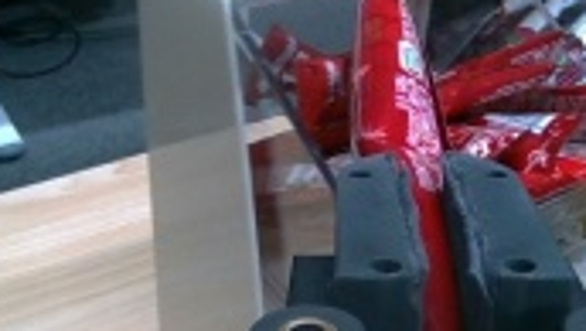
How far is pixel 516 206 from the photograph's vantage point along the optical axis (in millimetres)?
92

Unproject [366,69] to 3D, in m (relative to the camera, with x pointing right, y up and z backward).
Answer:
(0.015, 0.019, -0.147)

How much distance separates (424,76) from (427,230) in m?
0.06

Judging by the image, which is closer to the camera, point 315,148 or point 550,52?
point 315,148

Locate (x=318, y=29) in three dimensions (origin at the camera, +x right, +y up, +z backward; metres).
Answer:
(0.009, 0.046, -0.250)

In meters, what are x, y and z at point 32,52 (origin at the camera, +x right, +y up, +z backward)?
(-0.700, 0.304, -2.061)

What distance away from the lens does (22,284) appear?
463 mm

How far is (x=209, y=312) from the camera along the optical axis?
0.30m

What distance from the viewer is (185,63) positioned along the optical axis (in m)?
0.25

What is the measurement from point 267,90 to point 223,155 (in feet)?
0.11

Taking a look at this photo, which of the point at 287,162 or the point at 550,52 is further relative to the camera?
the point at 550,52

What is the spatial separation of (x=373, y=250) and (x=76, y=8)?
7.768 feet

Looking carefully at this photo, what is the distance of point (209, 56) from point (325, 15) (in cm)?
4.1

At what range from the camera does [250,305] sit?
10.49 inches

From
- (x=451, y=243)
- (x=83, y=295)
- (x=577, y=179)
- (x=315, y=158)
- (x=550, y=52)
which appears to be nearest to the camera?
(x=451, y=243)

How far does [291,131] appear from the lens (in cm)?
23.5

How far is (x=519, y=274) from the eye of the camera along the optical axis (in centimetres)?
7.6

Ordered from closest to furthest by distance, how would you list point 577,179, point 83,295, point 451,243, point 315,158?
1. point 451,243
2. point 315,158
3. point 577,179
4. point 83,295

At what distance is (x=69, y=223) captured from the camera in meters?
0.51

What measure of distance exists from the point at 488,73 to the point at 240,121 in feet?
0.30

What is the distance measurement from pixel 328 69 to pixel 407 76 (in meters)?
0.09

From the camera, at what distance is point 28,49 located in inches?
81.57

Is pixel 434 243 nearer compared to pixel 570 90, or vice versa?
pixel 434 243
